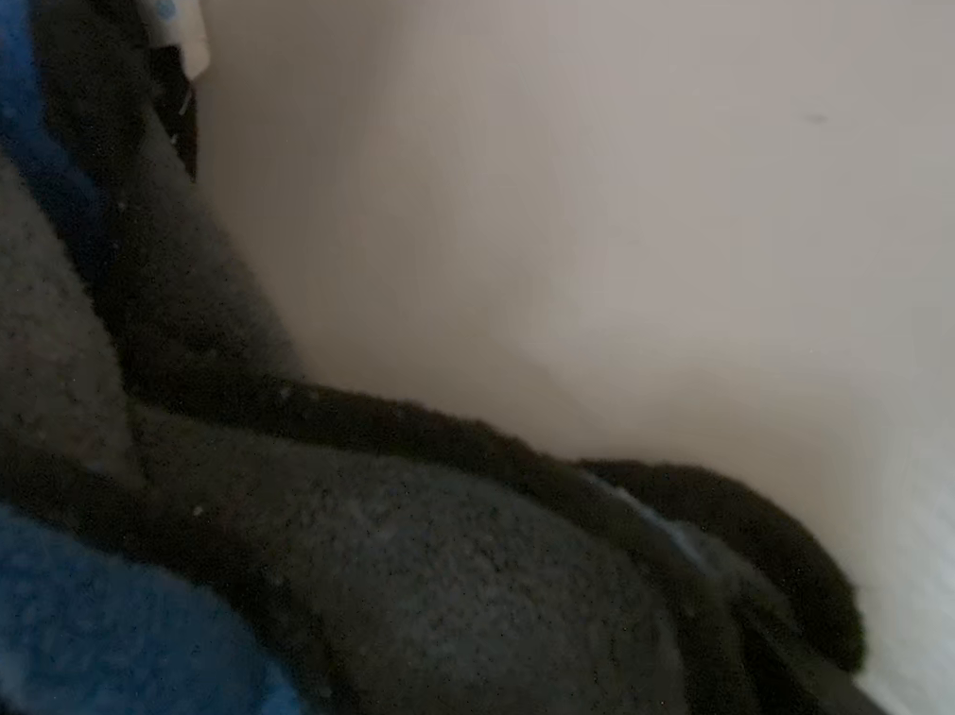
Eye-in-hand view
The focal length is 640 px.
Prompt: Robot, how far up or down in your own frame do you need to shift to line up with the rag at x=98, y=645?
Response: 3.5 centimetres up

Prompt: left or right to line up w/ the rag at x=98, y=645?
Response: left

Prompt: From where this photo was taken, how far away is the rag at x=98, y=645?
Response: 5.8 centimetres

